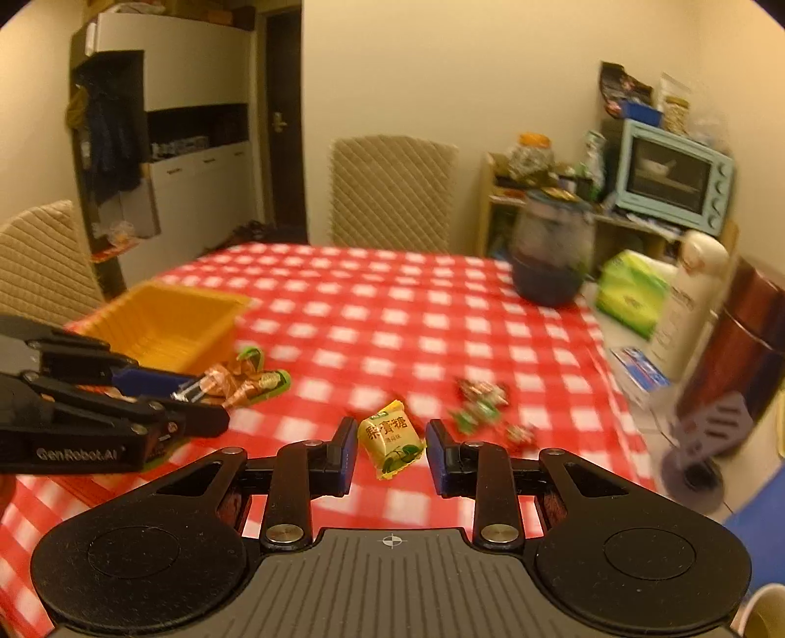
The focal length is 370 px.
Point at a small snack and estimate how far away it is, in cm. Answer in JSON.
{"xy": [388, 435], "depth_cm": 13.7}
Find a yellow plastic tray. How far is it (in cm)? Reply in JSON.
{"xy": [175, 329], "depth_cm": 43.4}
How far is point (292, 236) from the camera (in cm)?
304.1
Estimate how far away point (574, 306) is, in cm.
51.9
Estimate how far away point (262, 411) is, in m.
0.34
